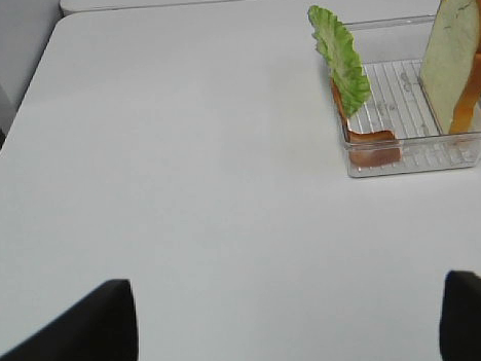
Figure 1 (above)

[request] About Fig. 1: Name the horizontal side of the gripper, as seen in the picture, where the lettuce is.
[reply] right
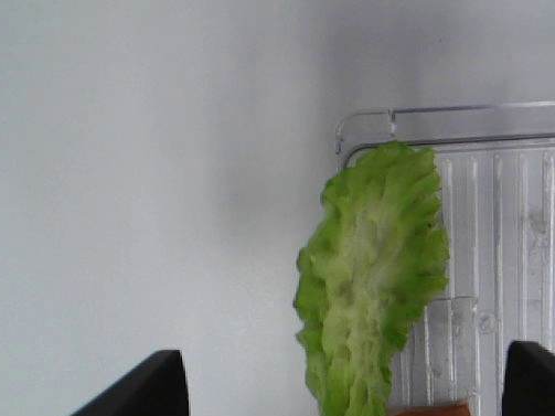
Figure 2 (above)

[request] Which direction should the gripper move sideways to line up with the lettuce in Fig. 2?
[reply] right
